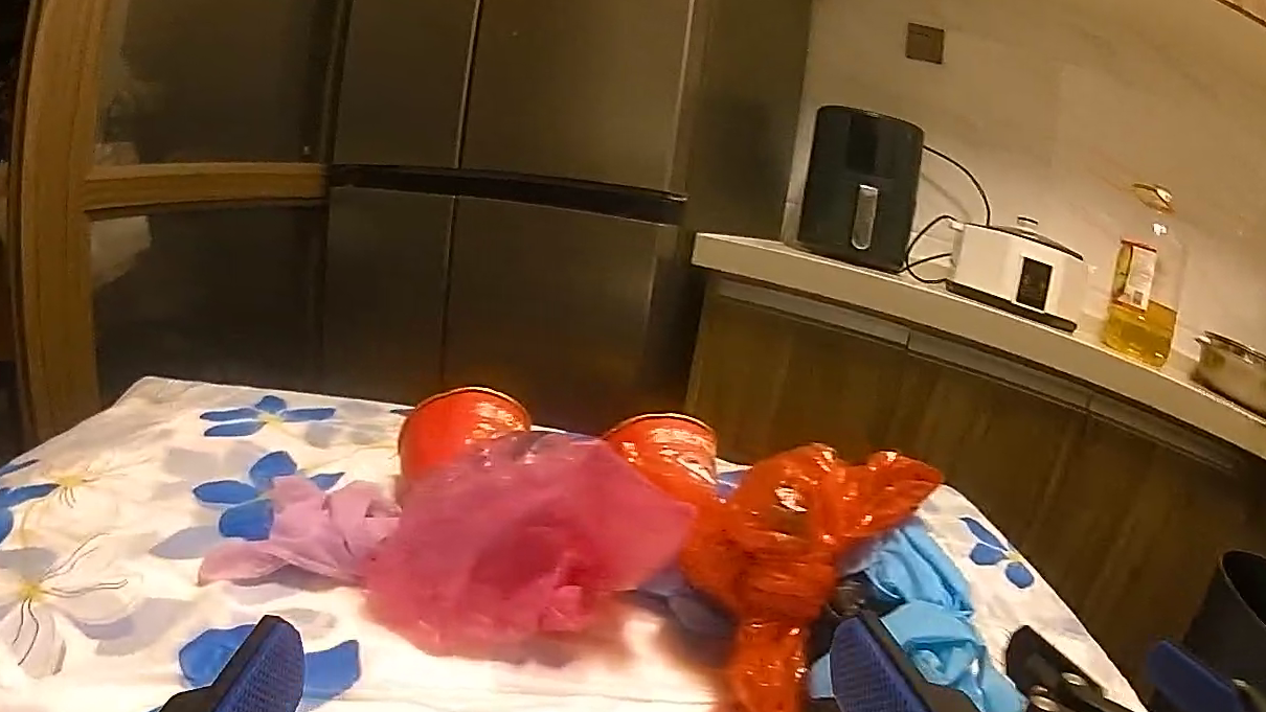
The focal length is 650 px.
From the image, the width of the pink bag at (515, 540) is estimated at 83 mm.
